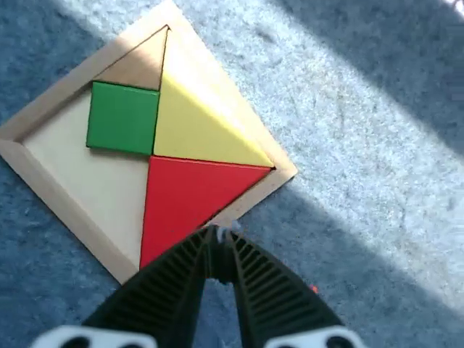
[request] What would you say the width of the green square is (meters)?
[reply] 0.034
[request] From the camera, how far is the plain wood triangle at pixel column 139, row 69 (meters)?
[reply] 0.176
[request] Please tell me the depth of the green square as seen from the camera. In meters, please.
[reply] 0.175
